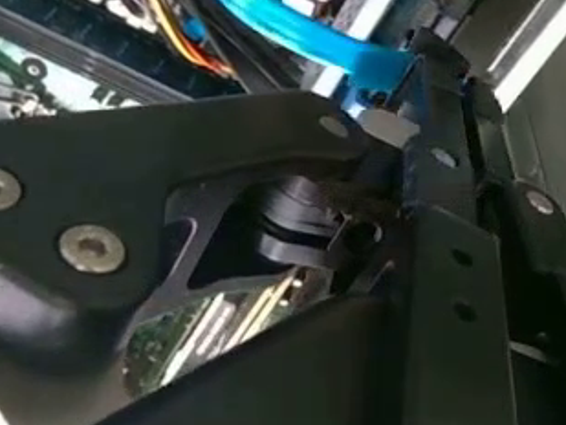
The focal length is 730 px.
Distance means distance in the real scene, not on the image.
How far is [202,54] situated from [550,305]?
22.4 centimetres

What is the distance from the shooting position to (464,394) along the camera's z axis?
0.229 feet

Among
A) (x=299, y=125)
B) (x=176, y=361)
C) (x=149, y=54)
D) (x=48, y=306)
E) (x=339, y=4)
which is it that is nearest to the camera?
(x=48, y=306)

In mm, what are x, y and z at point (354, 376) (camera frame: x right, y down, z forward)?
(8, 17, 77)

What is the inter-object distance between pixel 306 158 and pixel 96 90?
27.3 cm

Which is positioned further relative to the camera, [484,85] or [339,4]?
[339,4]

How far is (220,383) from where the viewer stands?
0.071 meters

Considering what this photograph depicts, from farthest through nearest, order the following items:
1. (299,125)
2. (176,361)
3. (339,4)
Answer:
1. (176,361)
2. (339,4)
3. (299,125)

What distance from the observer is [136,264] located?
2.99 inches

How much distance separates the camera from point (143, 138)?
0.300 feet

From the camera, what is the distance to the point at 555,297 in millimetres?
94

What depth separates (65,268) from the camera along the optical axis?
0.237 ft

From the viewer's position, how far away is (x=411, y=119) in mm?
131

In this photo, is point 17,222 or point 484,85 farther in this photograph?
point 484,85

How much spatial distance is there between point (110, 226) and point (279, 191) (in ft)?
0.108

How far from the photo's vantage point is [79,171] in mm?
83

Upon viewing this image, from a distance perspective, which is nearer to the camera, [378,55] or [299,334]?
[299,334]

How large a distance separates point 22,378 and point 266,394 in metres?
0.022

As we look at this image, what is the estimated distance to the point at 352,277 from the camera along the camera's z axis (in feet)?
0.354

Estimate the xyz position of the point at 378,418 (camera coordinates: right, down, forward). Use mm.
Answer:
(9, 20, 71)

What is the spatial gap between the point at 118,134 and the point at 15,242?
0.022 metres

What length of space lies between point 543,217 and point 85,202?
0.240ft

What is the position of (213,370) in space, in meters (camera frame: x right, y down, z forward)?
(-0.006, 0.015, 0.073)
